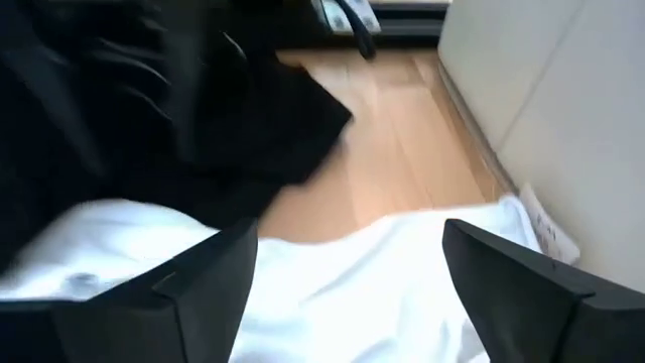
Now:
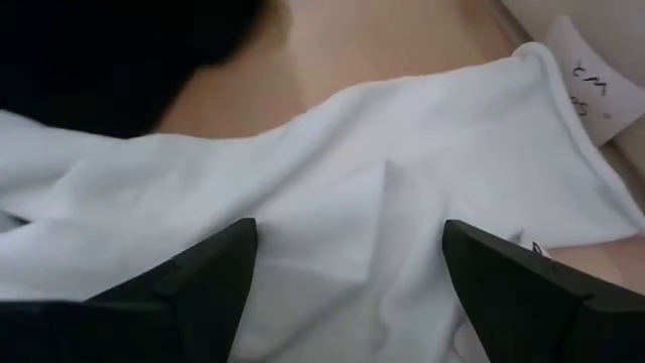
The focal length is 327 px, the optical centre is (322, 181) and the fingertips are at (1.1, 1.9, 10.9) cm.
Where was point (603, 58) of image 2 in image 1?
[551, 218]
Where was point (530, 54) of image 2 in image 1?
[510, 205]
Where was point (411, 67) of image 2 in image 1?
[431, 201]
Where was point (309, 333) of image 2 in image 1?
out of view
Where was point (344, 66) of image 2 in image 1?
[384, 196]
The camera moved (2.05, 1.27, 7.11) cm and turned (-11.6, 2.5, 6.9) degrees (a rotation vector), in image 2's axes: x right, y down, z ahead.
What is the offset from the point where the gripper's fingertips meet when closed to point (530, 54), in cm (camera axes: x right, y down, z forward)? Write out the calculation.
Same point in image 1: (510, 205)
Lens distortion: small
Corrected for the turn = (510, 205) rotated by (11.6, -2.5, -6.9) degrees = (491, 117)
Shift in y = 117 - 54 = 63 px
Pixels from centre = 117 - 181 = -64 px
Depth = (focal length * move down - pixels from centre * move ahead) / shift = (327 * 1.27 - (-64) * 7.11) / 63 = (415.29 - (-455.04)) / 63 = 870.33 / 63 = 13.8 cm
Right of the camera = (x - centre x) * depth / focal length = (530 - 322) * 13.8 / 327 = 8.8 cm
Down from the camera = (y - centre y) * depth / focal length = (54 - 181) * 13.8 / 327 = -5.4 cm
Offset = (right, down, depth) - fingertips = (8.8, -5.4, 13.8) - (1.1, 1.9, 10.9) = (7.7, -7.3, 2.9) cm
If I closed now, would that point be between the fingertips? no
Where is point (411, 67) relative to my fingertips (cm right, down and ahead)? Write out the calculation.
Same point in image 1: (431, 201)
Lens distortion: small
Corrected for the turn = (431, 201) rotated by (11.6, -2.5, -6.9) degrees = (414, 122)
Shift in y = 122 - 67 = 55 px
Pixels from centre = 122 - 181 = -59 px
Depth = (focal length * move down - pixels from centre * move ahead) / shift = (327 * 1.27 - (-59) * 7.11) / 55 = (415.29 - (-419.49)) / 55 = 834.78 / 55 = 15.2 cm
Right of the camera = (x - centre x) * depth / focal length = (411 - 322) * 15.2 / 327 = 4.1 cm
Down from the camera = (y - centre y) * depth / focal length = (67 - 181) * 15.2 / 327 = -5.3 cm
Offset = (right, down, depth) - fingertips = (4.1, -5.3, 15.2) - (1.1, 1.9, 10.9) = (3.0, -7.2, 4.3) cm
If I closed now, would that point be between the fingertips? no
